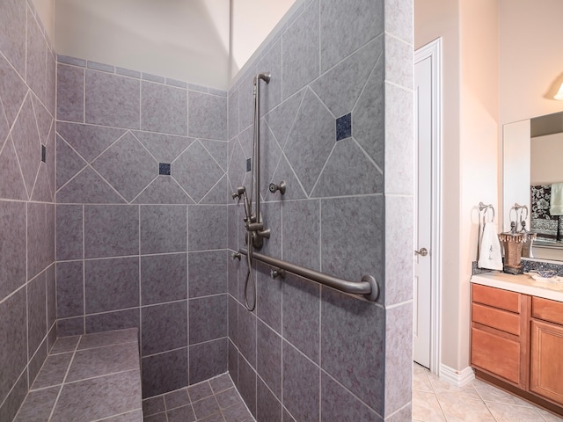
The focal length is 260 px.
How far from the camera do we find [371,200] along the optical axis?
0.81m

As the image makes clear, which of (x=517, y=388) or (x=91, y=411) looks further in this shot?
(x=517, y=388)

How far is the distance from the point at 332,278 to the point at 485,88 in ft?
7.62

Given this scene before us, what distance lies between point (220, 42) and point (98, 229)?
1.56 meters

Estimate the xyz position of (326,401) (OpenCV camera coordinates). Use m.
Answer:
(0.17, 0.71, 0.99)

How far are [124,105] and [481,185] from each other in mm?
2675

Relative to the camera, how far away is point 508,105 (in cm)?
224

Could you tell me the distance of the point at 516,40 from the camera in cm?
219

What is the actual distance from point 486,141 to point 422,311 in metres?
1.50

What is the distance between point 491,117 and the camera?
223 cm

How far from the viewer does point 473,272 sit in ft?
6.85

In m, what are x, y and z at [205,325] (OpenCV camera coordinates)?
(-0.55, 0.83, 1.91)

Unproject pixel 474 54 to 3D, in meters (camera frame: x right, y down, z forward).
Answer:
(1.51, -1.23, 2.07)

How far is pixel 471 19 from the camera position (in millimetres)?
2037

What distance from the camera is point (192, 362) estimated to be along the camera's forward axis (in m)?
1.86

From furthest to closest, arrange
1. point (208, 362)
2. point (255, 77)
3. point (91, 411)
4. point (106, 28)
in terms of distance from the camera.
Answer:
point (208, 362) → point (106, 28) → point (255, 77) → point (91, 411)

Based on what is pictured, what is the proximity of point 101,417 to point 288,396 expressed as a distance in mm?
739

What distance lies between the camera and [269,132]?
53.9 inches

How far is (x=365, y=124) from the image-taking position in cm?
83

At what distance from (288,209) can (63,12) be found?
1721 mm

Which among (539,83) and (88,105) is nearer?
(88,105)

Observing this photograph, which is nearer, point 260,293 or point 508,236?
point 260,293

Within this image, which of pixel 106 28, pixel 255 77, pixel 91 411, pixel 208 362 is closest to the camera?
pixel 91 411
